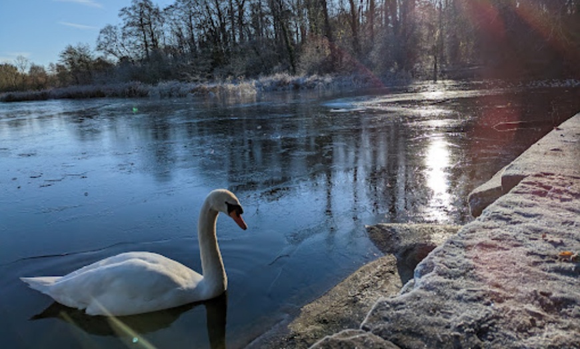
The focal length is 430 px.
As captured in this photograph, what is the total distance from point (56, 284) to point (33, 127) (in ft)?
46.8

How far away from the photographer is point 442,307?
1986 millimetres

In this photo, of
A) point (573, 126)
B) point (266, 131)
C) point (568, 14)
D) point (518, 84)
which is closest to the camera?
point (573, 126)

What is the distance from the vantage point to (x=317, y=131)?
10773 mm

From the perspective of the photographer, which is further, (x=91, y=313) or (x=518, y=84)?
(x=518, y=84)

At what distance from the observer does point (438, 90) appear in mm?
20578

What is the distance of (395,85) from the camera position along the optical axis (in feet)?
87.7

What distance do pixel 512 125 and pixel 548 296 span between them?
886cm

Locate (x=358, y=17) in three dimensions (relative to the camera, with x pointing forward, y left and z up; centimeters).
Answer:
(3859, -617, 1417)

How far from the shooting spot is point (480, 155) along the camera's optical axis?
7.32m

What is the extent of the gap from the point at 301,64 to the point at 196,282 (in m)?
33.0

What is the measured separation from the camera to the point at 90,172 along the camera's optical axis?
25.6 ft

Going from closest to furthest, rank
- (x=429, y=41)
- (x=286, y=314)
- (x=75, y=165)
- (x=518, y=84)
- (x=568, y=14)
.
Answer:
(x=286, y=314) < (x=75, y=165) < (x=568, y=14) < (x=518, y=84) < (x=429, y=41)

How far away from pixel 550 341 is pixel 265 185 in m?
4.95

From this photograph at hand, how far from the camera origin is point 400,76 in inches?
1166

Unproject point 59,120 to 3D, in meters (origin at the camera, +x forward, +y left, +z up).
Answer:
(17.31, 9.35, 2.17)

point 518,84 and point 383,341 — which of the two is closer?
point 383,341

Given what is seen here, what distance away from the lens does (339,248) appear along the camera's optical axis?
13.9 ft

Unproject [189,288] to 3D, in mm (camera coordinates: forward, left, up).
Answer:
(3471, 814, -928)

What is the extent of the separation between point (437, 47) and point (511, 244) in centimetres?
3286

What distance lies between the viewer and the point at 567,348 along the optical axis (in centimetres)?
170

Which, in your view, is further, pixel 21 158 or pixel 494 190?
pixel 21 158

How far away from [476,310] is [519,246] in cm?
81
